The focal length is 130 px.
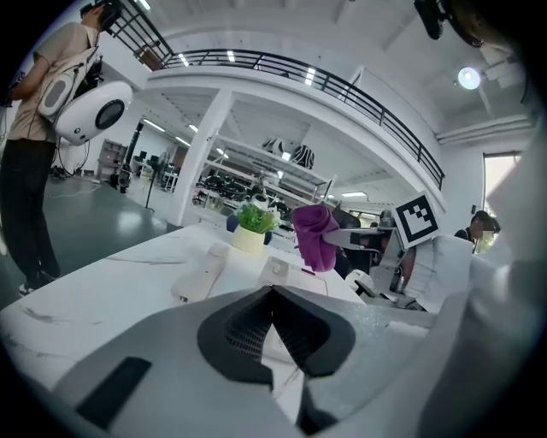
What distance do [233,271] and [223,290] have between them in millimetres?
79

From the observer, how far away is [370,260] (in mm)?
188

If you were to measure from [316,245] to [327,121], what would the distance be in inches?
84.18

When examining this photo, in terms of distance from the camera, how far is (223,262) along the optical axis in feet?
0.979

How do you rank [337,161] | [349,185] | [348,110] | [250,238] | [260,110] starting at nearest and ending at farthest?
[250,238], [348,110], [260,110], [337,161], [349,185]

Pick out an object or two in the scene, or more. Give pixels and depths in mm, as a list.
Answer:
- cloth (315, 237): 234 mm
- phone (290, 276): 276 mm

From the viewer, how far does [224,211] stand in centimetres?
275.1

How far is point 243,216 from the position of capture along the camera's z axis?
470mm

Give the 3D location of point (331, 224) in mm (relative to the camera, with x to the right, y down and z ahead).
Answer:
(108, 8, 223)

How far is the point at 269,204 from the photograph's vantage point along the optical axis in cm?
211.9

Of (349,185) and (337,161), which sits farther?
(349,185)

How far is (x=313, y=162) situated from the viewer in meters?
1.875

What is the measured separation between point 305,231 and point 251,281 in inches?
7.44

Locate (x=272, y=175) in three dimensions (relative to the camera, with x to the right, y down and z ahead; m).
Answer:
(0.003, -0.652, 1.845)

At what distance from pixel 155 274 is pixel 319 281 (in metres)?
0.358

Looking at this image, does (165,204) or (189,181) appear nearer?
(189,181)

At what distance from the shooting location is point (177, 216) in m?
1.799

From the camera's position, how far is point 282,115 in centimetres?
184.1
